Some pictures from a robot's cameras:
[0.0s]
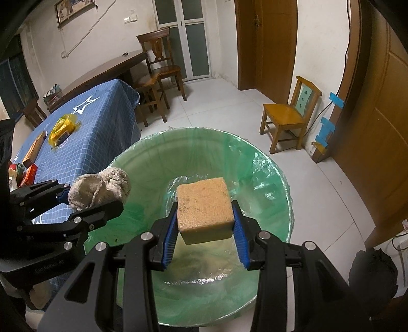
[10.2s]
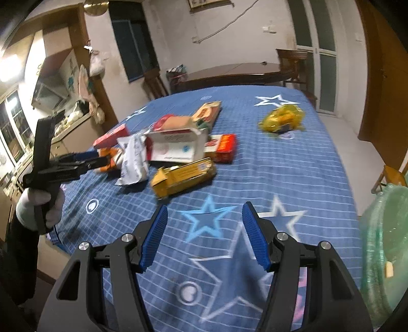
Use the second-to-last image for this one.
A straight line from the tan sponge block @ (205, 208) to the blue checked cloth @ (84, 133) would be 322 mm long.
